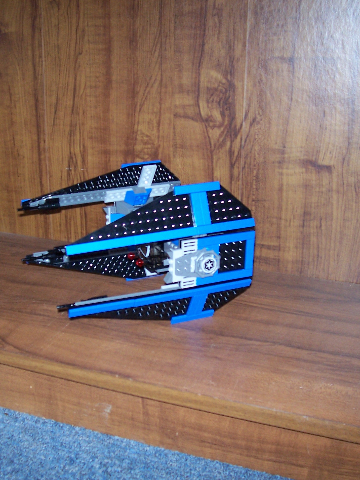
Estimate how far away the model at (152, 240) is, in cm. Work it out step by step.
Edges: (21, 259), (253, 259)
True span ≈ 24.5 cm
Apparent span = 253 - 21 = 232 px
Focal length ≈ 630 px
Distance from the camera = focal length * true span / apparent span = 630 * 24.5 / 232 = 66.5 cm
